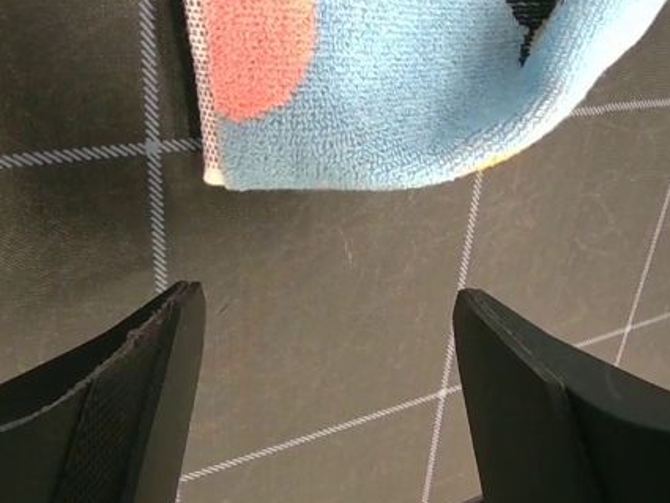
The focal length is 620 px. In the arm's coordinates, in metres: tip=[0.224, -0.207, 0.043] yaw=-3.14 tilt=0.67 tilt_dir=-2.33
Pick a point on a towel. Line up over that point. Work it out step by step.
Towel: at (409, 5)
Where the gripper would land: (272, 246)
Gap right in the picture ≈ 0.036 m
Gap up in the picture ≈ 0.065 m
Picture right, in the arm's axes = (cos(yaw), sin(yaw)) = (cos(-3.14), sin(-3.14)) = (-1.000, -0.002)
Picture up, in the arm's axes = (-sin(yaw), cos(yaw)) = (0.002, -1.000)
Move = gap right · picture right + gap up · picture up = 0.036 · (-1.000, -0.002) + 0.065 · (0.002, -1.000) = (-0.036, -0.065) m
Goal = tip + move = (0.224, -0.207) + (-0.036, -0.065) = (0.188, -0.272) m
Distance to move = √((-0.036)² + (-0.065)²) = 0.074 m
Lined up to begin with (within 0.02 m)? 0.074 ≥ 0.02, so no
